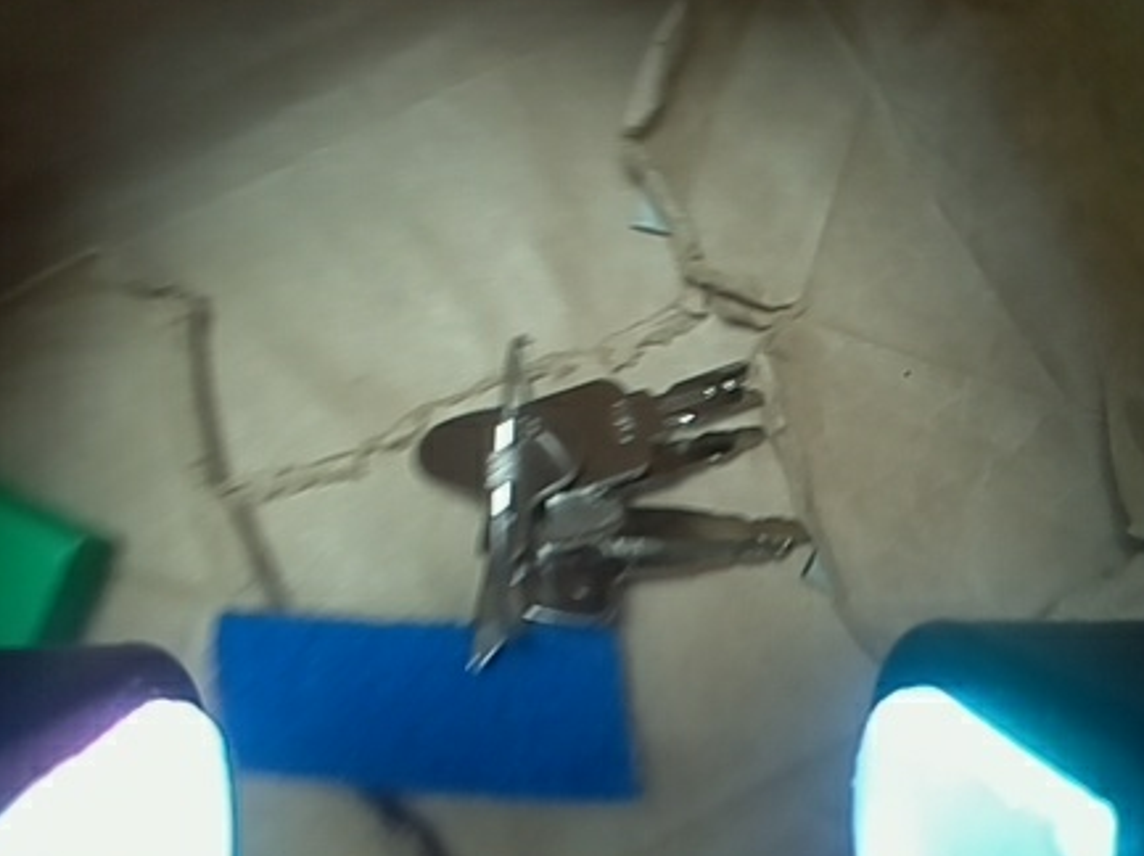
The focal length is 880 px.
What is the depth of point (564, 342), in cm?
17.7
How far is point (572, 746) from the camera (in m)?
0.146
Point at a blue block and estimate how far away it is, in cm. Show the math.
Location: (334, 701)
Endpoints: (220, 699), (626, 717)
Apparent size = √((626 - 220)² + (717 - 699)²) = 406 px
True size ≈ 6.8 cm
Distance from the camera = focal length · true size / apparent size = 880 · 6.8 / 406 = 14.7 cm
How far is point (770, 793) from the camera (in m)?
0.159
